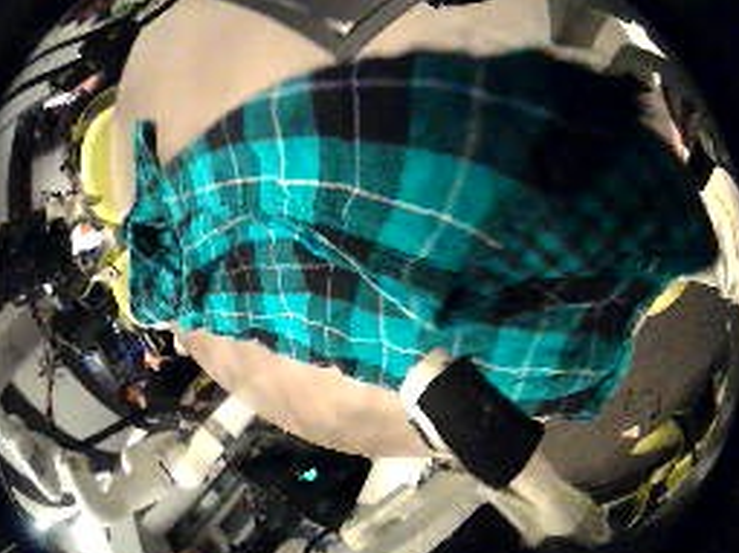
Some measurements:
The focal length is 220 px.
Judging by eye, the surface at (505,285) is 3.5 inches from the camera.
The depth of the surface at (311,325) is 6.0 inches.
Of the surface at (340,230) and the surface at (511,288), the one in front from the camera's view is the surface at (511,288).
Of the surface at (346,418) and the surface at (244,374), the one with the larger depth is the surface at (244,374).
Judging by eye, the surface at (398,360) is 5.0 inches from the camera.
